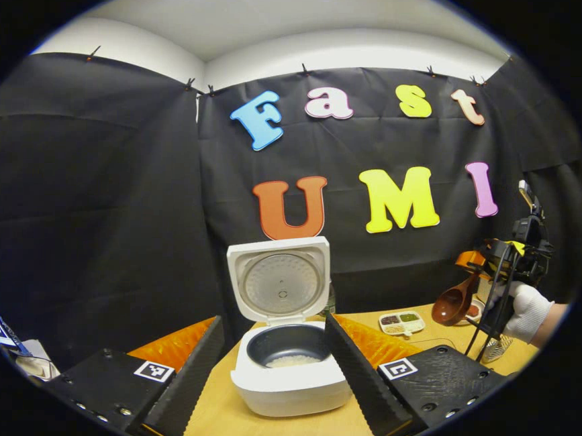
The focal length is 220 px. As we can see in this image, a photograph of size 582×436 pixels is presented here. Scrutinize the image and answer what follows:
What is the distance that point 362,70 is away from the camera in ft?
2.705

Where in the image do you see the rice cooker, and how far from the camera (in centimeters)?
(291, 376), 25.9 centimeters

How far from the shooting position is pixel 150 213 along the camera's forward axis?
25.87 inches

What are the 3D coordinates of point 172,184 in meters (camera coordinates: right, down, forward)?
(-0.472, -0.159, 0.758)

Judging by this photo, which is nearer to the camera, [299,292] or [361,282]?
[299,292]

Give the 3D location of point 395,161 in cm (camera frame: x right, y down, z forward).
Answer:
(44.1, -27.3, 80.1)

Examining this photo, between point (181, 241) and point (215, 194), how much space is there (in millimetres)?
284

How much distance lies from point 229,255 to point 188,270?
1.487ft

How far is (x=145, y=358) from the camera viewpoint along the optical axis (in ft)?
0.212

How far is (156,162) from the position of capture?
2.263ft

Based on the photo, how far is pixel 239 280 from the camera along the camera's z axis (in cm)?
45.4

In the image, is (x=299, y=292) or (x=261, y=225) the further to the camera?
(x=261, y=225)

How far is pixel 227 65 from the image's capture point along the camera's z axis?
127.7cm

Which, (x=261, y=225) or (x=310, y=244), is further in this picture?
(x=261, y=225)

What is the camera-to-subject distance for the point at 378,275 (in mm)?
764

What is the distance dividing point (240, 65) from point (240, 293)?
5.873 feet

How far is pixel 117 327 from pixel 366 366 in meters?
0.785

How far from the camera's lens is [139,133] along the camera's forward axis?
612mm
